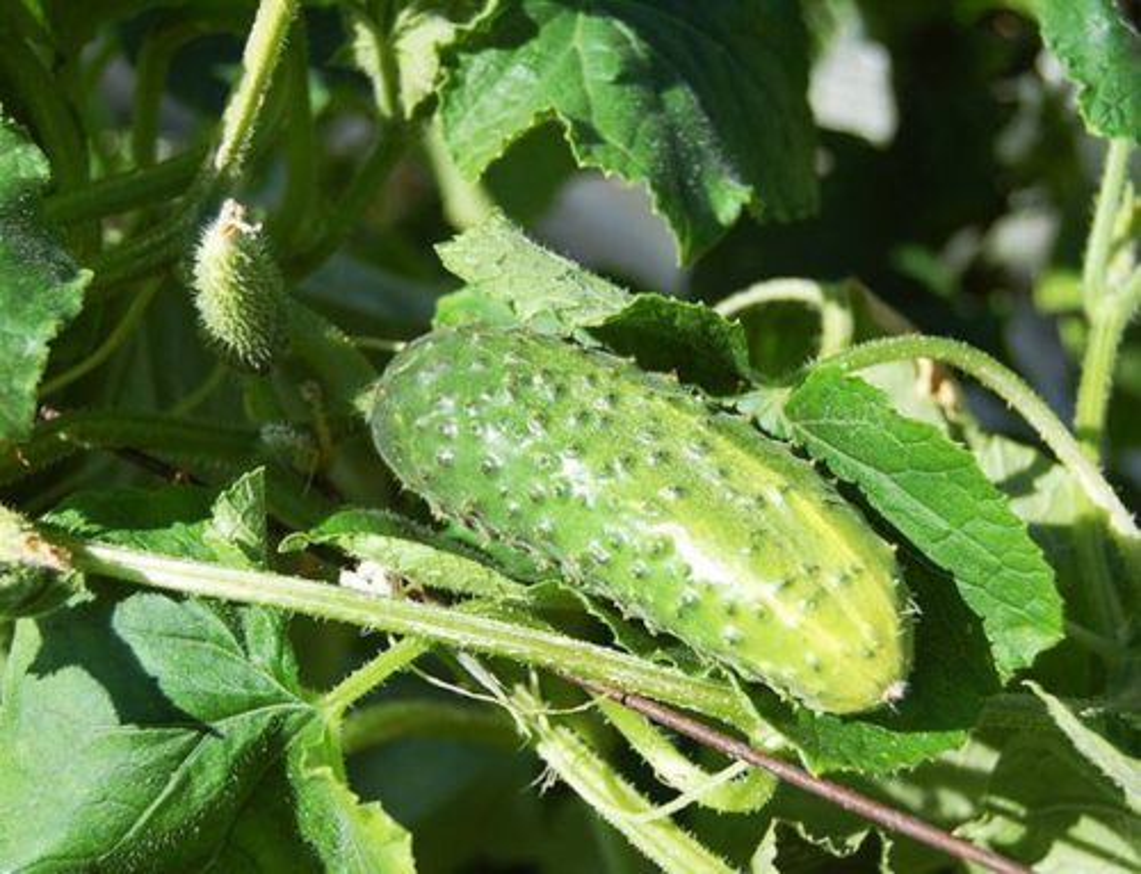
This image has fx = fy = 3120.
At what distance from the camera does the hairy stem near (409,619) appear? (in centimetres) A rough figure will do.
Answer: Roughly 53 centimetres from the viewpoint.
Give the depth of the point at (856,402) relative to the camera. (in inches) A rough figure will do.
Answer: Somewhere near 21 inches.
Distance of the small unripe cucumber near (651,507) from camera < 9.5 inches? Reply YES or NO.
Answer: NO
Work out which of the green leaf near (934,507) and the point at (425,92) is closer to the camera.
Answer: Going with the green leaf near (934,507).
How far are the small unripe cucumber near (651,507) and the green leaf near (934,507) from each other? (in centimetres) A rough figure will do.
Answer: I'd say 5 centimetres.
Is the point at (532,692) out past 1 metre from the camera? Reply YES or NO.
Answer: NO
